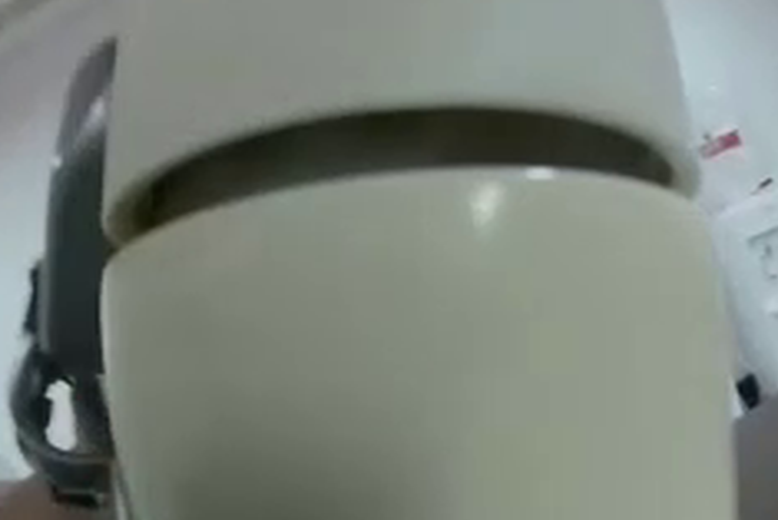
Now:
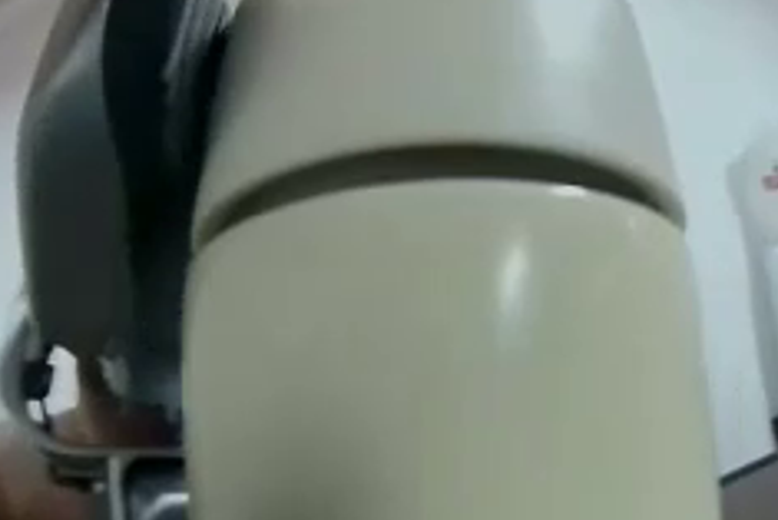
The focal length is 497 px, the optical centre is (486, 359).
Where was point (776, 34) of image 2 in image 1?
[690, 5]
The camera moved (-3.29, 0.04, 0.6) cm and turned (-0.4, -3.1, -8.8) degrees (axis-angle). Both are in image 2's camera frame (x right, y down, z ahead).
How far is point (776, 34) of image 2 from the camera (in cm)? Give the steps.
In image 1: (690, 5)
Lens distortion: too large to triangulate
Estimated depth ≈ 166.2 cm
